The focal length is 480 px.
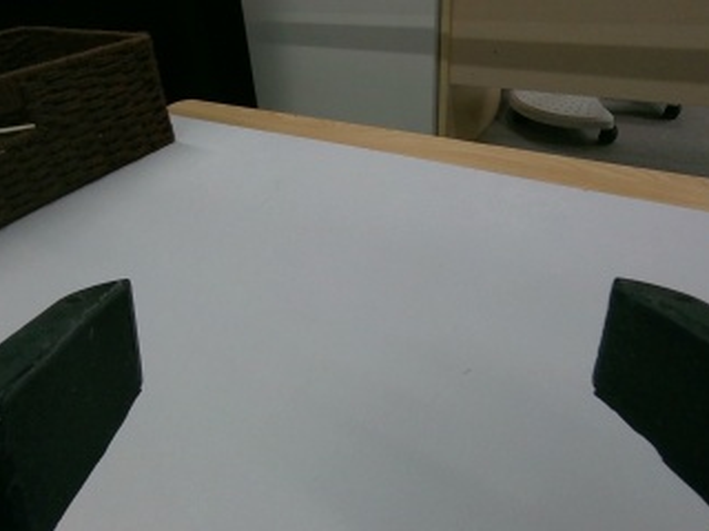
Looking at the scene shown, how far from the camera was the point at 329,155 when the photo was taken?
0.49 meters

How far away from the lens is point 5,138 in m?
0.40

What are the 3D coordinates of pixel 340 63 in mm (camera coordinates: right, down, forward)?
(-51, -684, 1621)

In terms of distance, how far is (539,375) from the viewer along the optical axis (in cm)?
25.9

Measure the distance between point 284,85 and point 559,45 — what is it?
95.0 cm

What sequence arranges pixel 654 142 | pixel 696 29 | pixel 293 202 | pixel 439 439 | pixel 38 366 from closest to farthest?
pixel 38 366, pixel 439 439, pixel 293 202, pixel 696 29, pixel 654 142

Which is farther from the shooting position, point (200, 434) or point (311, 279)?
point (311, 279)

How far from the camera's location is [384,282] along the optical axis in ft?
1.07

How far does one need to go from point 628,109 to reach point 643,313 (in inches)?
87.92

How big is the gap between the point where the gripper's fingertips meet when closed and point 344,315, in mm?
194

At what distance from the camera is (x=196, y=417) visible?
0.25m

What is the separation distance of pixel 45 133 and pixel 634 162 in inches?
67.97

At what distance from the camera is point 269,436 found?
0.24 m

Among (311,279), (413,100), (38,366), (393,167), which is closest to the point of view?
(38,366)

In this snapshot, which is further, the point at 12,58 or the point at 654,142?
the point at 654,142

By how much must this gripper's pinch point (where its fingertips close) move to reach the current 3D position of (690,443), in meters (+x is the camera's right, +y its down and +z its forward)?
(0.048, 0.020, -0.039)

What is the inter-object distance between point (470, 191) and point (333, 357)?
0.21 meters

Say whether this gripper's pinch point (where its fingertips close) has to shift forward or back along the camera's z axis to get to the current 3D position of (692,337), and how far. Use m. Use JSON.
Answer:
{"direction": "back", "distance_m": 0.043}

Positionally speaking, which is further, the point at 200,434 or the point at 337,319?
the point at 337,319

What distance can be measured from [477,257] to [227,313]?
0.17 metres

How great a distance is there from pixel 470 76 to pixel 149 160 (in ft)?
3.91

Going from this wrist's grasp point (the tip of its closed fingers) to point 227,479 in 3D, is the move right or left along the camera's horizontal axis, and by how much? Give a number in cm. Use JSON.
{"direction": "left", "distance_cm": 6.1}

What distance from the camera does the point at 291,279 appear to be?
1.106 feet

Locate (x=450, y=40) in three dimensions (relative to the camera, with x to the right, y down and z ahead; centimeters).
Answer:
(28.1, -66.2, 143.2)

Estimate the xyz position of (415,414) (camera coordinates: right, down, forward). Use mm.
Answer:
(30, 75, 245)

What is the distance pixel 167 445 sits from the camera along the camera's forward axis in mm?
237

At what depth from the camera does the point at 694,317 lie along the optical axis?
7.2cm
